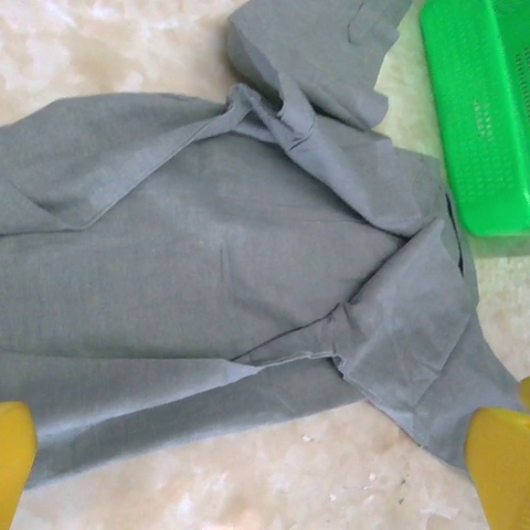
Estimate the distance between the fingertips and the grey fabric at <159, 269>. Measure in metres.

about 0.224 metres

